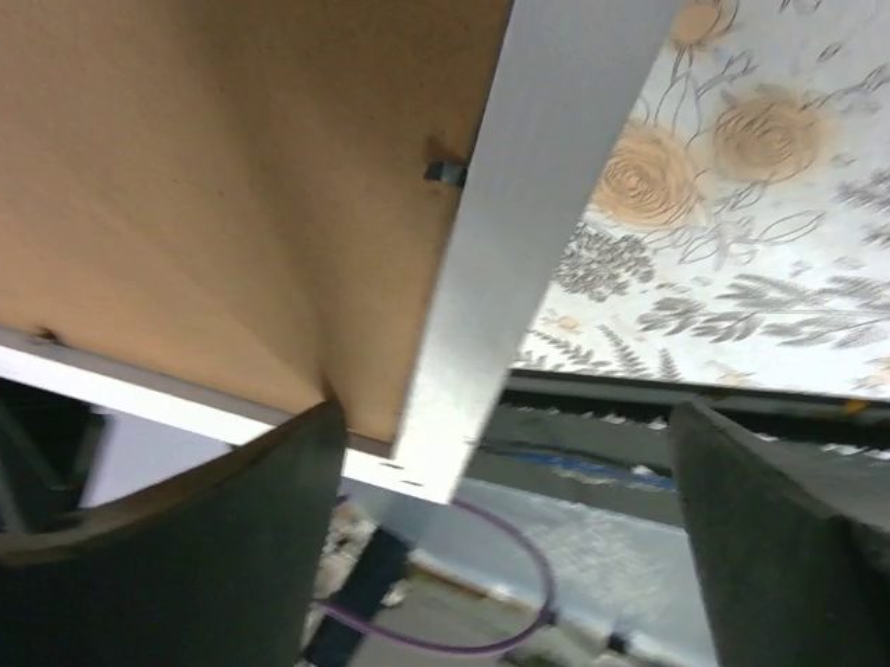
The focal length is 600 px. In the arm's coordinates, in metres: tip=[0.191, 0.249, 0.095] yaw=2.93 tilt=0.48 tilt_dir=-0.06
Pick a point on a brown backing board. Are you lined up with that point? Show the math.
Brown backing board: at (177, 207)
Spot straight below the gripper: (632, 194)
Error right in the image ~ -0.067 m
Error up in the image ~ 0.051 m, after correcting for the viewing angle (in raw pixels, the point is below the landing spot)
Image right, in the arm's axes = (cos(yaw), sin(yaw)) = (cos(2.93), sin(2.93)) = (-0.978, 0.210)
Image up, in the arm's axes = (-sin(yaw), cos(yaw)) = (-0.210, -0.978)
Move = error right * image right + error up * image up = -0.067 * (-0.978, 0.210) + 0.051 * (-0.210, -0.978) = (0.055, -0.064) m
New position = tip + move = (0.191, 0.249) + (0.055, -0.064) = (0.246, 0.185) m
Length of the move = sqrt(0.055**2 + (-0.064)**2) = 0.084 m
Lined up (within 0.02 m)? 0.084 >= 0.02, so no
